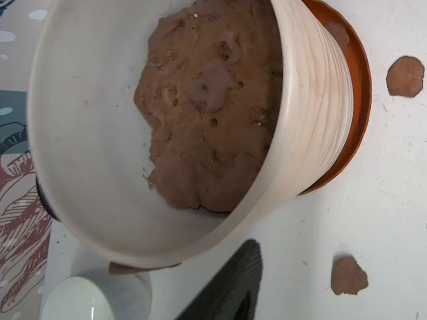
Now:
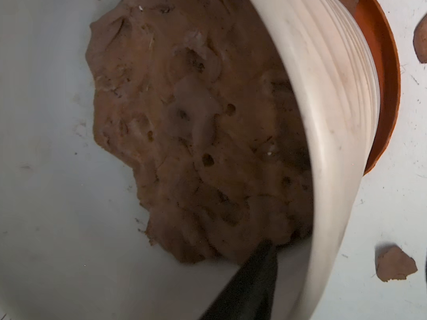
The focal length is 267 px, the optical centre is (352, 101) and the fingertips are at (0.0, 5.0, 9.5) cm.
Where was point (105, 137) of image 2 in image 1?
[142, 98]
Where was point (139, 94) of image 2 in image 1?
[176, 70]
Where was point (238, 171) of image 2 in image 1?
[233, 133]
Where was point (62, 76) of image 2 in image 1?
[127, 50]
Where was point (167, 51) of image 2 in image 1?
[206, 43]
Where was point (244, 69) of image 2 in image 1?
[255, 59]
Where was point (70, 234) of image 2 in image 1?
[96, 159]
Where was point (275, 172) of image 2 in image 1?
[260, 138]
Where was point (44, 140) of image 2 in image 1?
[101, 89]
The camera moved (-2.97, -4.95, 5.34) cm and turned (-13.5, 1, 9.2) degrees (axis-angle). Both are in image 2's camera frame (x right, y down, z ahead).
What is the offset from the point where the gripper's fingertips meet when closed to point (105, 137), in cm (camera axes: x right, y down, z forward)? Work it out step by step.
Match in image 1: (142, 98)
Lens distortion: small
Without the rotation = (142, 98) rotated by (13.5, -1, -9.2) degrees = (128, 69)
Parallax in y = 69 - 137 = -68 px
Pixels from centre = 69 - 101 = -32 px
Depth = (focal length * move down - pixels from centre * move ahead) / parallax = (267 * (-4.95) - (-32) * 5.34) / (-68) = (-1321.65 - (-170.88)) / (-68) = -1150.77 / (-68) = 16.9 cm
Right of the camera: about -15.7 cm
Down from the camera: about 2.1 cm
From the fingertips = (right, down, depth) - fingertips = (-15.7, 2.1, 16.9) - (0.0, 5.0, 9.5) = (-15.7, -2.9, 7.4) cm
Between the fingers? no
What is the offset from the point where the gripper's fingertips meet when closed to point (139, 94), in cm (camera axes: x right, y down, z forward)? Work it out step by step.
Match in image 1: (176, 70)
Lens distortion: small
Without the rotation = (176, 70) rotated by (13.5, -1, -9.2) degrees = (153, 34)
Parallax in y = 34 - 94 = -60 px
Pixels from centre = 34 - 101 = -67 px
Depth = (focal length * move down - pixels from centre * move ahead) / parallax = (267 * (-4.95) - (-67) * 5.34) / (-60) = (-1321.65 - (-357.78)) / (-60) = -963.87 / (-60) = 16.1 cm
Right of the camera = (x - centre x) * depth / focal length = (139 - 352) * 16.1 / 267 = -12.8 cm
Down from the camera = (y - centre y) * depth / focal length = (94 - 101) * 16.1 / 267 = -0.4 cm
From the fingertips = (right, down, depth) - fingertips = (-12.8, -0.4, 16.1) - (0.0, 5.0, 9.5) = (-12.8, -5.4, 6.6) cm
Between the fingers? no
